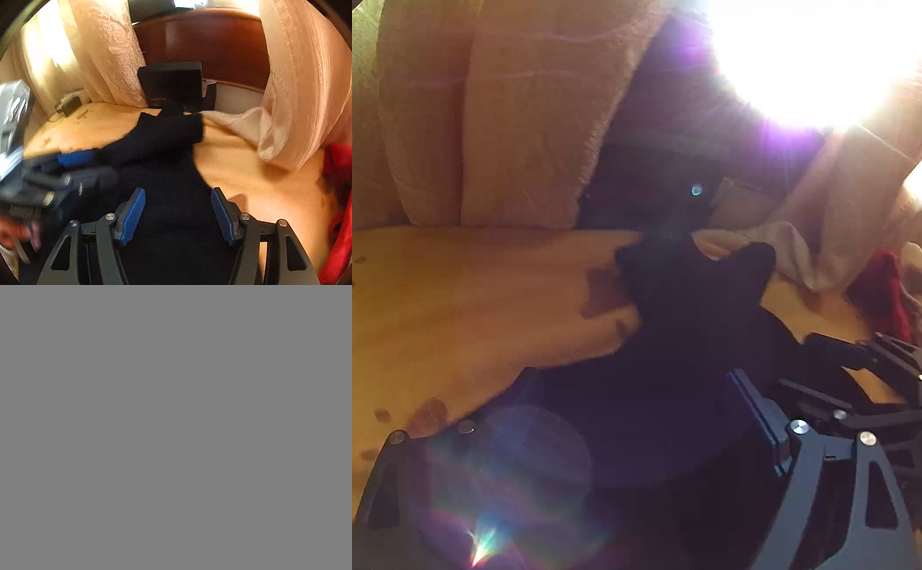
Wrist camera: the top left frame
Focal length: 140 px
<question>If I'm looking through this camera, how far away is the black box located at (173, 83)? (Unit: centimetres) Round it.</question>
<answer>18 centimetres.</answer>
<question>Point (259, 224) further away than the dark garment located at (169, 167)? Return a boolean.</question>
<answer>False</answer>
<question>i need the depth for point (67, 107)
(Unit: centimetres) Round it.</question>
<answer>33 centimetres.</answer>
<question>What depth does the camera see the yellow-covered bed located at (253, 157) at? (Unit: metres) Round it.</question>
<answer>0.16 metres.</answer>
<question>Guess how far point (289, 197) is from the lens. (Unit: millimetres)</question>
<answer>115 millimetres.</answer>
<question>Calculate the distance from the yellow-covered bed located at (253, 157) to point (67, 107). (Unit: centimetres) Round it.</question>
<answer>53 centimetres.</answer>
